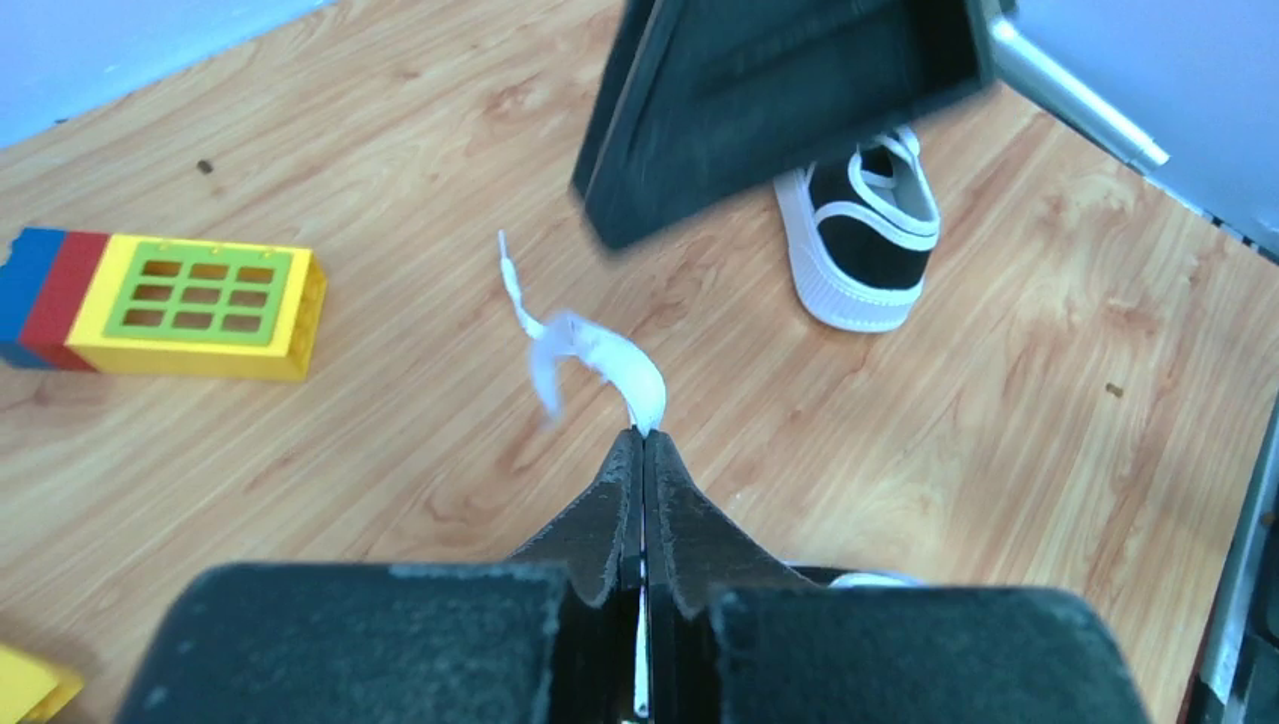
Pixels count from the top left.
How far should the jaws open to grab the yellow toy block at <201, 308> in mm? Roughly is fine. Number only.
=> 68
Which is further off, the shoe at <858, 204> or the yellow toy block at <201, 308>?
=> shoe
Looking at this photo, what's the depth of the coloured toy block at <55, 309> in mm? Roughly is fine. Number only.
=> 306
